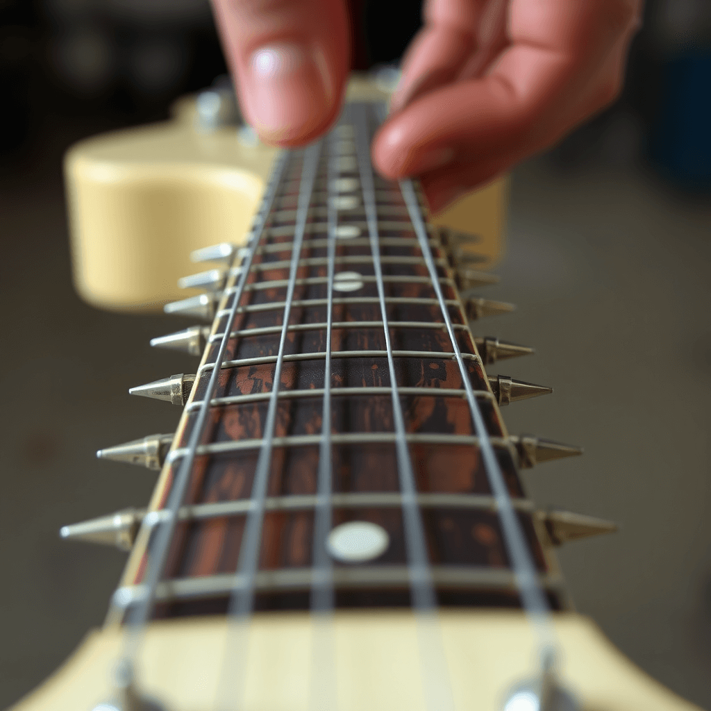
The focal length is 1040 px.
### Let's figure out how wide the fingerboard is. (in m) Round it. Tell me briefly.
Somewhere near 0.05 meters.

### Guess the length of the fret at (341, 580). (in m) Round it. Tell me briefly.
About 0.06 meters.

